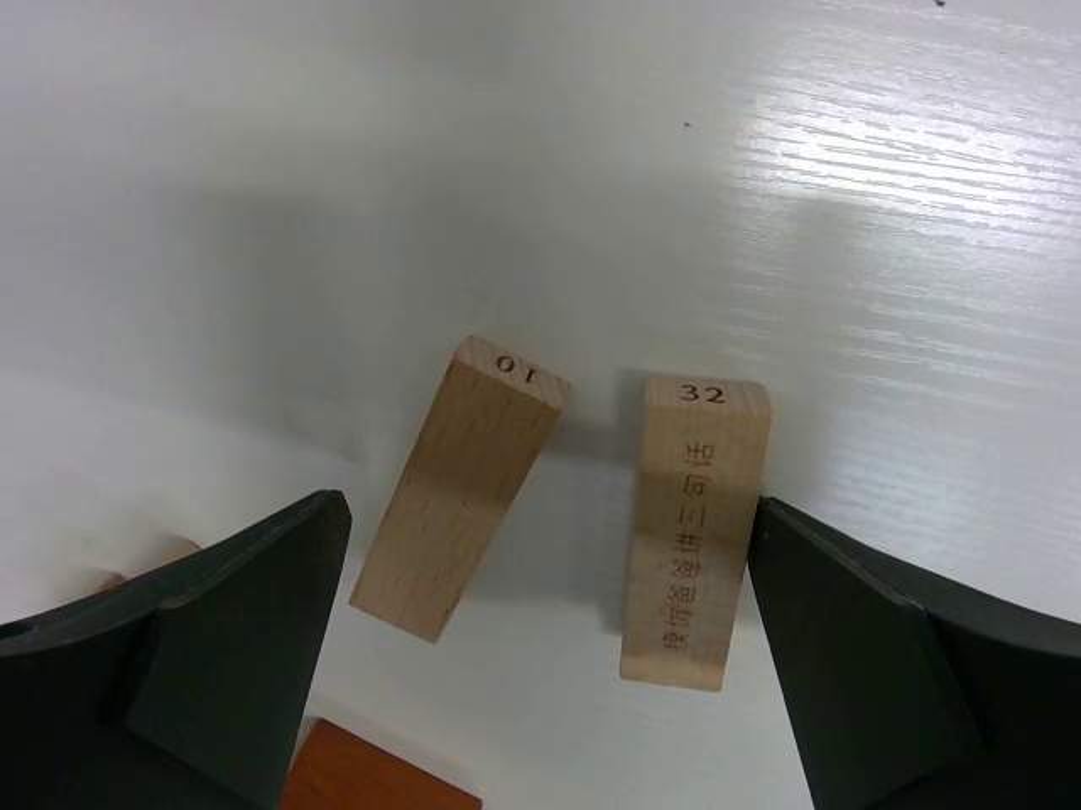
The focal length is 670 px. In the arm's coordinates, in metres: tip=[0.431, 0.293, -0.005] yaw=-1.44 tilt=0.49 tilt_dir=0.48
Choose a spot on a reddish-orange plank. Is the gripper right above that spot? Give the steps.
Reddish-orange plank: pixel (340, 772)
Going straight down, the gripper lands at: (545, 496)
Gap right in the image: about -0.061 m
Gap up in the image: about -0.095 m
Image right, in the arm's axes = (cos(yaw), sin(yaw)) = (cos(-1.44), sin(-1.44)) = (0.130, -0.991)
Image up, in the arm's axes = (-sin(yaw), cos(yaw)) = (0.991, 0.130)
Move = gap right * image right + gap up * image up = -0.061 * (0.130, -0.991) + (-0.095) * (0.991, 0.130) = (-0.102, 0.048) m
Goal = tip + move = (0.431, 0.293) + (-0.102, 0.048) = (0.329, 0.341) m
Distance to move = sqrt((-0.102)^2 + 0.048^2) = 0.113 m
Lined up (within 0.02 m)? 0.113 >= 0.02, so no
